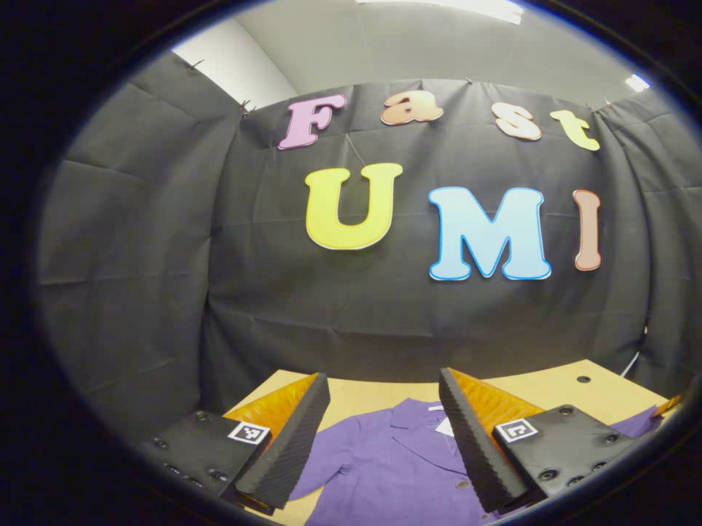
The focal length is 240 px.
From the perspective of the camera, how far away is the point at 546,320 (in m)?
0.515

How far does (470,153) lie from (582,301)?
659 millimetres

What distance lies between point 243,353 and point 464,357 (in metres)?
0.832

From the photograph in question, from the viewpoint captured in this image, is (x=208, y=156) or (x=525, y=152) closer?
(x=525, y=152)

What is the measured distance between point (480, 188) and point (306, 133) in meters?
0.641

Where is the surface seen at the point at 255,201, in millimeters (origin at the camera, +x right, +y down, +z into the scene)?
(-355, -255, 783)

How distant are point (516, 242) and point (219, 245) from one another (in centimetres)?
103.5

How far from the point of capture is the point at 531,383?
449 millimetres

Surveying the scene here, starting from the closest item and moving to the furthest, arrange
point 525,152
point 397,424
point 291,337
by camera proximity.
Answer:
point 397,424 → point 525,152 → point 291,337

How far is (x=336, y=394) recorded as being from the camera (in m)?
0.571

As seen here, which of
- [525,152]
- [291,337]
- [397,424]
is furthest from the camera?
[291,337]

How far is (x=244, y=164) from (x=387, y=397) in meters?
1.059

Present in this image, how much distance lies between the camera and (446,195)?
57.8 cm

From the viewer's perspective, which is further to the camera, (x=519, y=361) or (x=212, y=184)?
(x=212, y=184)

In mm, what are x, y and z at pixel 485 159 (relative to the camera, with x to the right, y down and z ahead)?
(379, -351, 537)

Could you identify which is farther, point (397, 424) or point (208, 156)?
point (208, 156)

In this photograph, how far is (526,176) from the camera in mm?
503

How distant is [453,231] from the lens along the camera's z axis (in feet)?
1.902

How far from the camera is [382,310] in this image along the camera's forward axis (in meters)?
0.655

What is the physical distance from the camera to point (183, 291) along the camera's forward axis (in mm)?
771

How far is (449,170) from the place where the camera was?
0.570 metres

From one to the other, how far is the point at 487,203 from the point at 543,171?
0.838ft

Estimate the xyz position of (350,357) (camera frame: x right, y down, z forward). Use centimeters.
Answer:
(-0.9, 34.2, 69.3)
